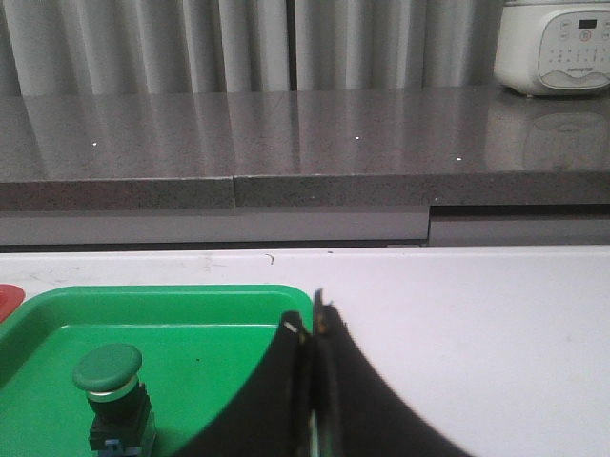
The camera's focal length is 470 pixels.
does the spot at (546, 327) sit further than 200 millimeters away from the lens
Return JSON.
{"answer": true}
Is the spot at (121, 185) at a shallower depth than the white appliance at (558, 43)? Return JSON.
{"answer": true}
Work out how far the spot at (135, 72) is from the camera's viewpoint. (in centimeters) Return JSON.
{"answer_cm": 113.1}
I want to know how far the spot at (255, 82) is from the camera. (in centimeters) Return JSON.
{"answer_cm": 113.7}
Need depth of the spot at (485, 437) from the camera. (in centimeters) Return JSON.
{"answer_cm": 31.1}
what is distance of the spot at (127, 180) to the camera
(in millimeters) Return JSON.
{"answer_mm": 533}
